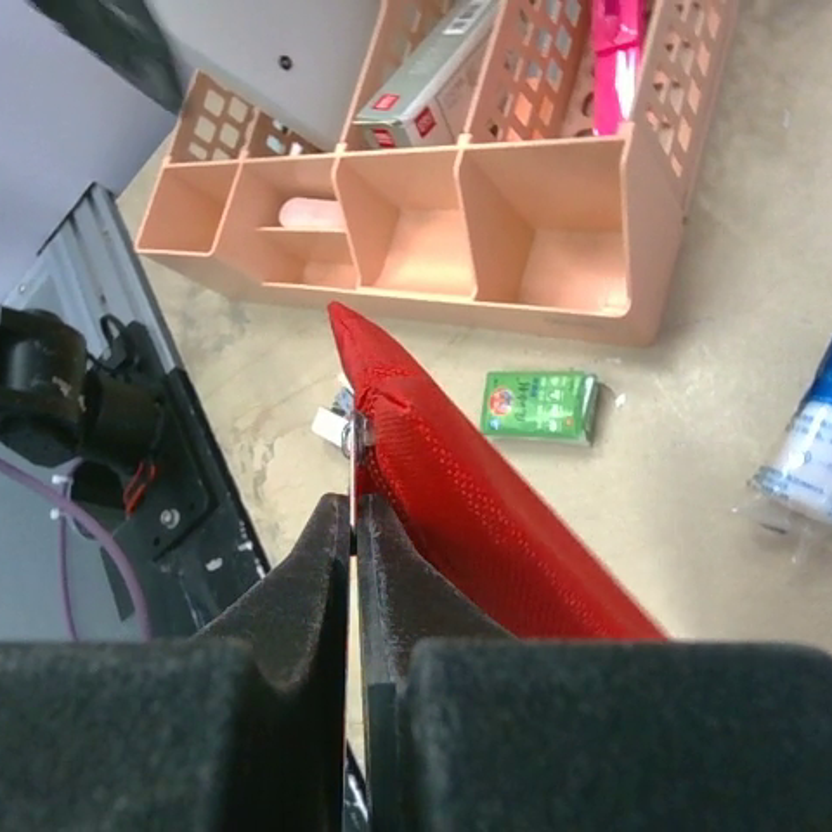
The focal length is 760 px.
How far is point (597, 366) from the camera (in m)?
0.39
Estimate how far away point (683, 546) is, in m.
0.34
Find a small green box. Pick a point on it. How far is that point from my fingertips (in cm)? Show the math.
Where the fingertips would meet: at (354, 505), depth ≈ 15.0 cm
Small green box: at (539, 403), depth ≈ 38.0 cm
Forward = object depth − fingertip depth = 38.0 − 15.0 = 23.0 cm
Right of the fingertips ≈ 9.1 cm
Down from the fingertips ≈ -2.8 cm
Distance = √(forward² + right² + down²) = √(23.0² + 9.1² + (-2.8)²) = 24.9 cm
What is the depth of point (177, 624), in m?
0.51
